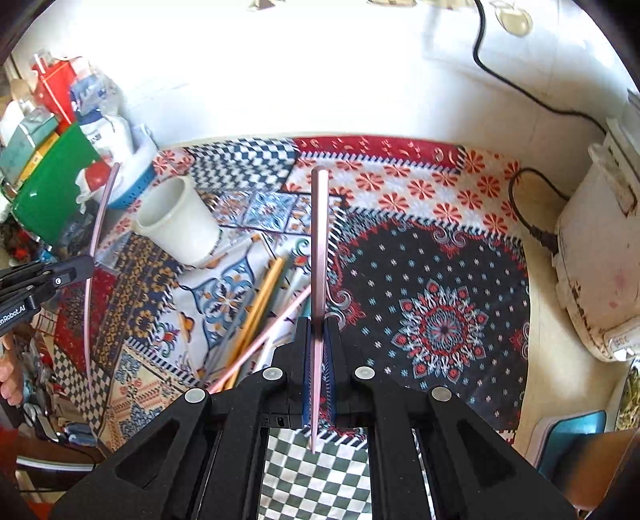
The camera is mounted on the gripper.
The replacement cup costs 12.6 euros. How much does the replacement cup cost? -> The replacement cup costs 12.6 euros.
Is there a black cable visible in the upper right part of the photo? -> Yes, a black cable runs through the upper right.
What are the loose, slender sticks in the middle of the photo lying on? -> A patterned patchwork cloth
In three-dimensional space, how far apart are the cup at (176, 220) and the cloth at (439, 280)? [cm] Just the number. -> 29.8
Figure out the depth difference between the point at (125, 253) and the closer point at (369, 297)
[cm] Just the number. -> 11.3
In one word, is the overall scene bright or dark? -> Bright
